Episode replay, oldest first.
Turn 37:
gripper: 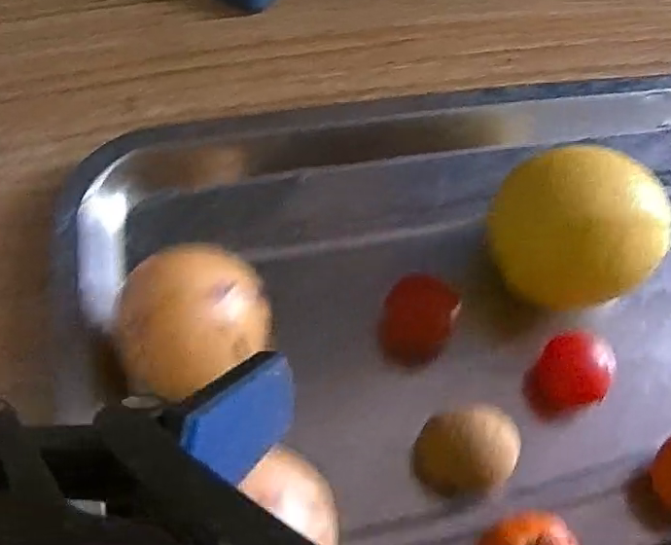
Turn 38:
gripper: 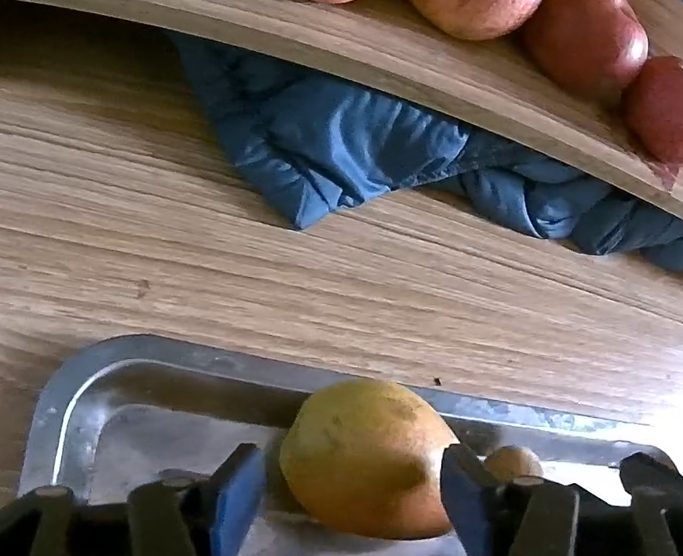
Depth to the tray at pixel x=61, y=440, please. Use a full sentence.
From where the picture was taken, the tray at pixel x=61, y=440 is about 159 mm away.
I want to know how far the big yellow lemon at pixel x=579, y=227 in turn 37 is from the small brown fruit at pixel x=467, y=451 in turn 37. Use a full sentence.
The Euclidean distance from the big yellow lemon at pixel x=579, y=227 in turn 37 to the small brown fruit at pixel x=467, y=451 in turn 37 measures 76 mm.
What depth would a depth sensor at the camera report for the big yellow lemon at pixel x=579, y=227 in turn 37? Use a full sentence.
The picture puts the big yellow lemon at pixel x=579, y=227 in turn 37 at a depth of 210 mm.
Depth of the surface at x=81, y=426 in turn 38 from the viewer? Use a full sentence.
The distance from the camera to the surface at x=81, y=426 in turn 38 is 170 mm.
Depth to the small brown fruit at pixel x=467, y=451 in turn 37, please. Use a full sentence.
The depth of the small brown fruit at pixel x=467, y=451 in turn 37 is 203 mm.
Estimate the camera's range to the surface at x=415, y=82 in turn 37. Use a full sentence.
The surface at x=415, y=82 in turn 37 sits 294 mm from the camera.
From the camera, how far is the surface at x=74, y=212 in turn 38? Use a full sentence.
From where the picture was taken, the surface at x=74, y=212 in turn 38 is about 217 mm away.
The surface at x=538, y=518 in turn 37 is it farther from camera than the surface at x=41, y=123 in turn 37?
nope
